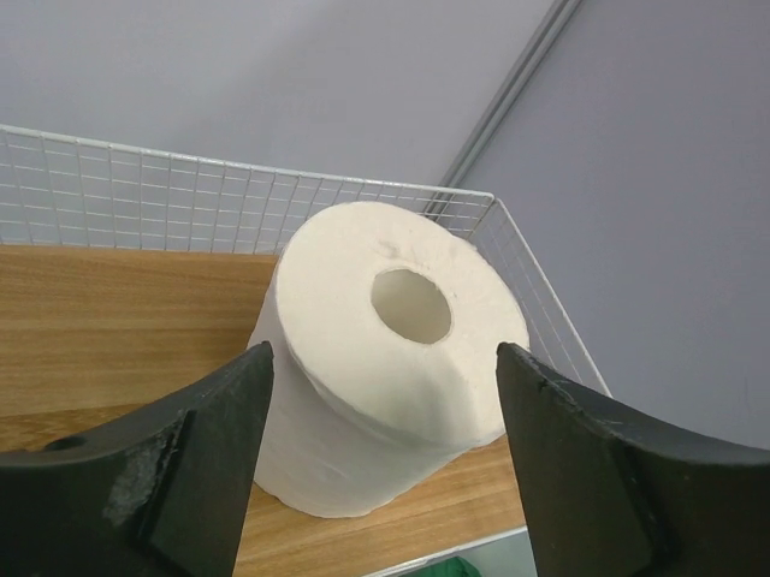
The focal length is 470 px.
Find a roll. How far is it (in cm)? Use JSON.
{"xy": [375, 429], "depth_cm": 15.8}
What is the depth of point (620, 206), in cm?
72.7
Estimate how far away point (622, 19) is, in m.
0.664
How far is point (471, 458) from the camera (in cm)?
27.2
